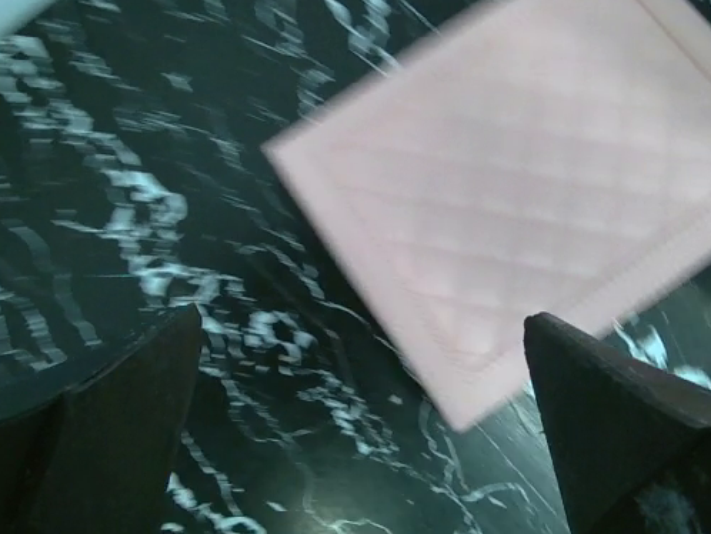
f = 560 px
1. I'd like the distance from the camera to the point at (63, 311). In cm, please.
Approx. 40 cm.
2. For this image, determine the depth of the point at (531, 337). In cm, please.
Approx. 14 cm.
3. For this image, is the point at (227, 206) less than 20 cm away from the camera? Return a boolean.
False
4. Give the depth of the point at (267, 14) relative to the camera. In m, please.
Approx. 0.42 m.
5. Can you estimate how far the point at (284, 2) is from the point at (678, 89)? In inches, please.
Approx. 11 in.
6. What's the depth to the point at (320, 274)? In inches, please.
Approx. 15 in.
